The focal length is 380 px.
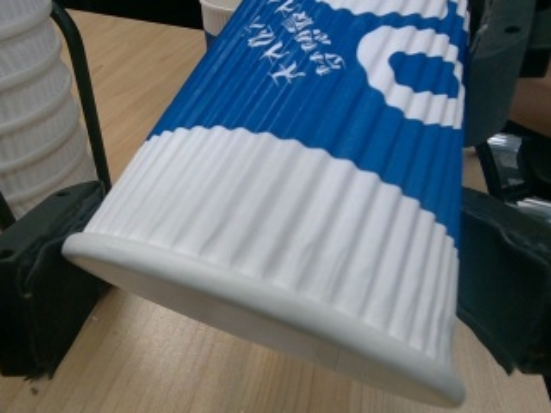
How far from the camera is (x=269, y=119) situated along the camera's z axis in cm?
5.7

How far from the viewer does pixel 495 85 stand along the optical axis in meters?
0.089

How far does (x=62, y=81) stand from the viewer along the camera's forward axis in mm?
142

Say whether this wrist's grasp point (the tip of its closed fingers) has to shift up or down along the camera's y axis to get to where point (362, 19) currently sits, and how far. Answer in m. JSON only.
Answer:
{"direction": "up", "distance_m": 0.035}

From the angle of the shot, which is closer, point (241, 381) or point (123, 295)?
point (241, 381)

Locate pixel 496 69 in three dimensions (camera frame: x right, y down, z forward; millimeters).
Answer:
(49, -30, 87)

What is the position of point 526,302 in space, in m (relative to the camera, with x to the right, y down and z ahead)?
(0.044, 0.017, 0.070)

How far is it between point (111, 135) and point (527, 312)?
30.4 centimetres

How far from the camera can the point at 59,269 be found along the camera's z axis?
70 millimetres

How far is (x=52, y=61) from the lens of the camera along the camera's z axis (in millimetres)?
133

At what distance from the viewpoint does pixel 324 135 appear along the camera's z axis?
5.6 cm

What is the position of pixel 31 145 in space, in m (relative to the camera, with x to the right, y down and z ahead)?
(-0.092, -0.023, 0.133)

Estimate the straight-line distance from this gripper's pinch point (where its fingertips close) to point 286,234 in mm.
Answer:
62

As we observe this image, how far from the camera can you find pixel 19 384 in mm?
155

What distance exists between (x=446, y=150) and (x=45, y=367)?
82 mm

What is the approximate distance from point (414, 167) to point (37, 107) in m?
0.134

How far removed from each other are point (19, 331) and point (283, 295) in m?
0.051

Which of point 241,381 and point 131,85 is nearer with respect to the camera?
point 241,381

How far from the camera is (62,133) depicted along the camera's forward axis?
0.480 ft

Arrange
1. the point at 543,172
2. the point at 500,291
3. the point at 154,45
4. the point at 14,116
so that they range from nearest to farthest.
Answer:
the point at 500,291
the point at 14,116
the point at 543,172
the point at 154,45

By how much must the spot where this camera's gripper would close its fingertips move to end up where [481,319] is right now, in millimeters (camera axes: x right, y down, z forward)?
(42, 21, -33)

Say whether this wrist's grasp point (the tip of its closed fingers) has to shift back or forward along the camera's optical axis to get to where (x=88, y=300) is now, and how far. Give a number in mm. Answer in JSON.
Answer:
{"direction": "back", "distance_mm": 31}

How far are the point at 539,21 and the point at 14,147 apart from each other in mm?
170

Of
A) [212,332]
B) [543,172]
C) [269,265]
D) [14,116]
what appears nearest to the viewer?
[269,265]

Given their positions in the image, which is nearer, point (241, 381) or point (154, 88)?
point (241, 381)

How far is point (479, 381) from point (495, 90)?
0.155 meters

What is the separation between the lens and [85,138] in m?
0.171
